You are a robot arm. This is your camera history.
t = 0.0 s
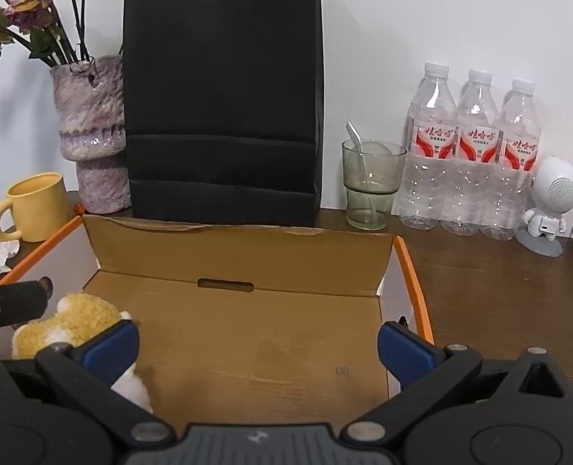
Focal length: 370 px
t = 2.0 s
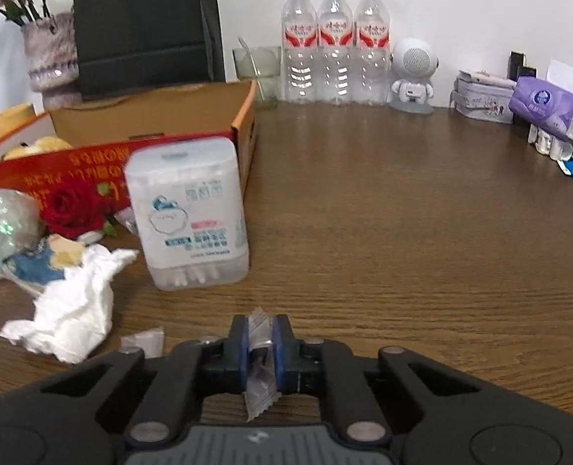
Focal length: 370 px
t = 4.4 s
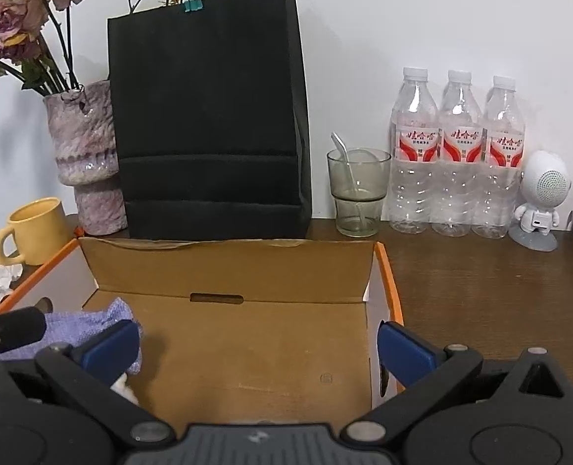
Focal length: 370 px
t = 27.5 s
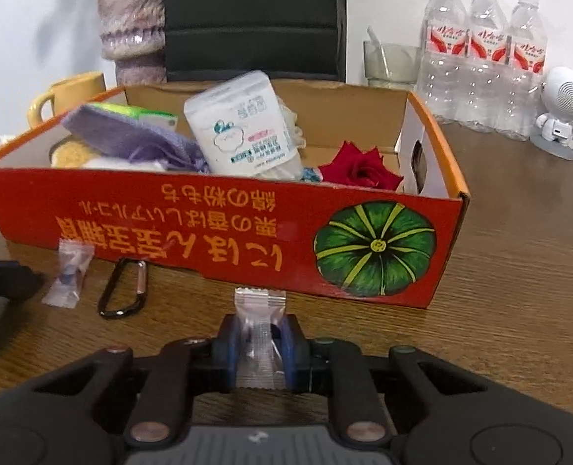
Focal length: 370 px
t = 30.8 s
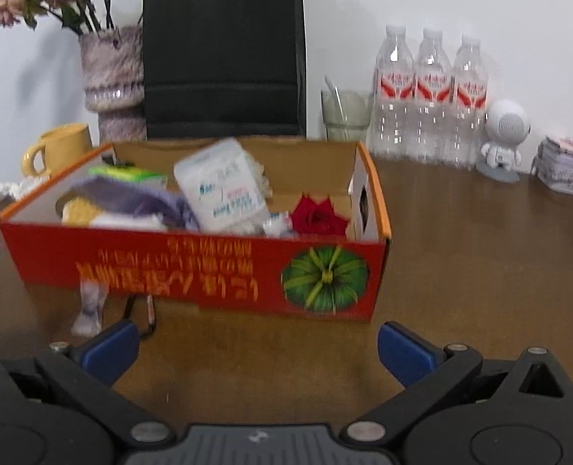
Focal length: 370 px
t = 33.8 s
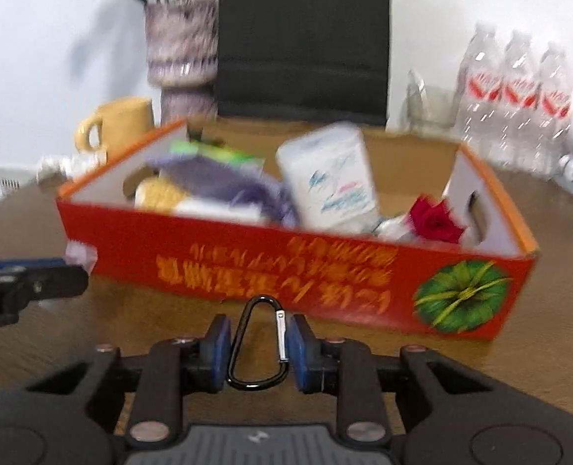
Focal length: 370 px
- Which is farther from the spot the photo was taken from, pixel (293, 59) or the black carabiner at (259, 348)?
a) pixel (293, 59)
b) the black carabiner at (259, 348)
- a) pixel (293, 59)
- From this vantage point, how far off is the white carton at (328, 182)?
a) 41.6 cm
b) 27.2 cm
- b) 27.2 cm
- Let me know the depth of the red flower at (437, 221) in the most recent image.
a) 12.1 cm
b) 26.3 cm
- b) 26.3 cm
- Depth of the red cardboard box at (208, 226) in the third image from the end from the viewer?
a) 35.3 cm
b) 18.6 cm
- b) 18.6 cm
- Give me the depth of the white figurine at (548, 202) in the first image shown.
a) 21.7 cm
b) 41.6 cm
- b) 41.6 cm
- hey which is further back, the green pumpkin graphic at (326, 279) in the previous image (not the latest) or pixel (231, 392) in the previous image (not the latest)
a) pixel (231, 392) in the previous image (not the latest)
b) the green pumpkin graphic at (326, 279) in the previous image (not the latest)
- b) the green pumpkin graphic at (326, 279) in the previous image (not the latest)
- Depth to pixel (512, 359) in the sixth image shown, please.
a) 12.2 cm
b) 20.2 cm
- b) 20.2 cm
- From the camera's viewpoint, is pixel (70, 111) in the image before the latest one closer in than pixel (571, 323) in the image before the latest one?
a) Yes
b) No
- b) No
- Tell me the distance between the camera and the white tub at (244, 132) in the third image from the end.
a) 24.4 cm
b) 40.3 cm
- a) 24.4 cm
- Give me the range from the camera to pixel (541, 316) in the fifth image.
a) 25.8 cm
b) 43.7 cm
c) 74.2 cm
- a) 25.8 cm
